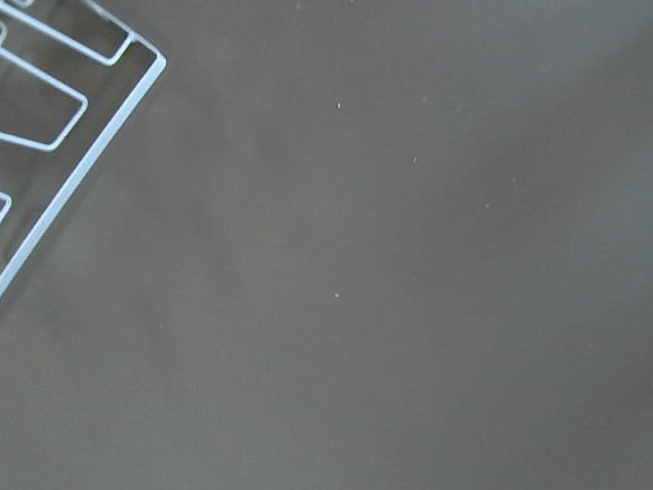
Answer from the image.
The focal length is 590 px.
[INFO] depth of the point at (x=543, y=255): 15.9 in.
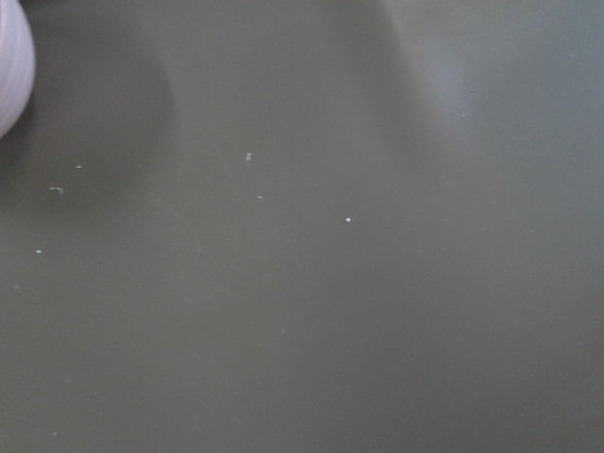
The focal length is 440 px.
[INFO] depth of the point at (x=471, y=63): 15.5 in.
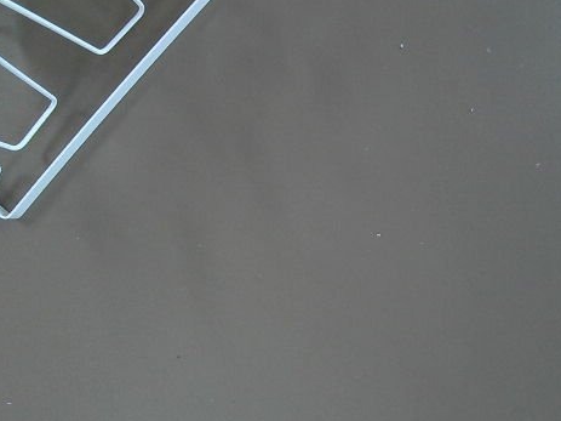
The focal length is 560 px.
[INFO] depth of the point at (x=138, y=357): 15.7 in.
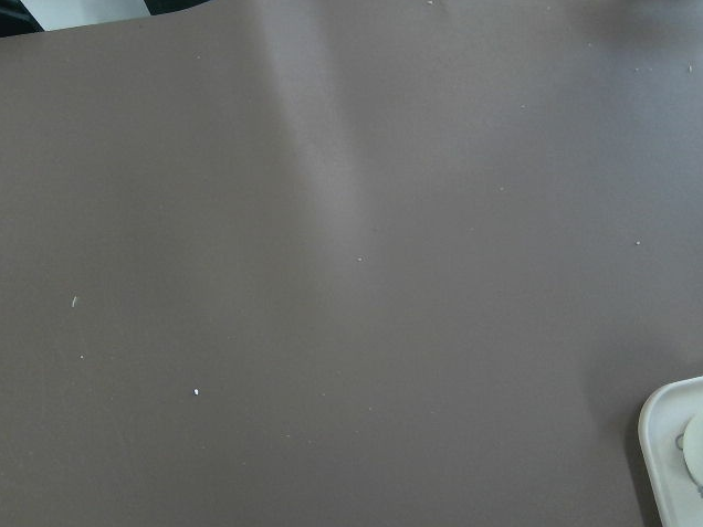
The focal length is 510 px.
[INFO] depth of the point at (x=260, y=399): 13.1 in.
